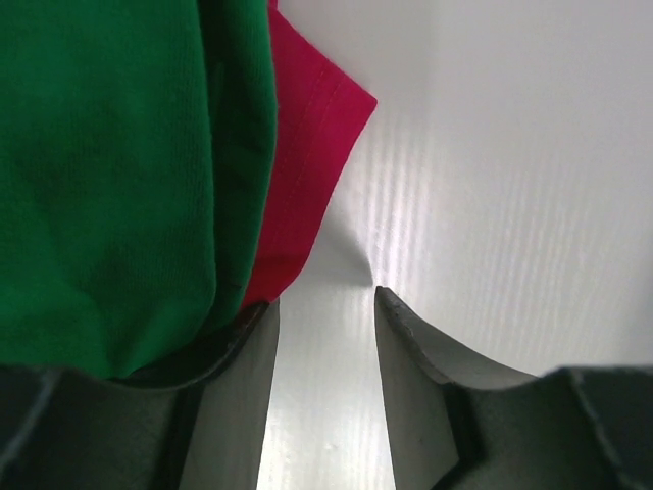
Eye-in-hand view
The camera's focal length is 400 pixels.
Operator: Is the green t-shirt at (103,153) to the gripper's left or to its right?
Robot: left
Operator: How far off is the green t-shirt at (103,153) from whoever took this picture? Measure in inches.
Robot: 4.3
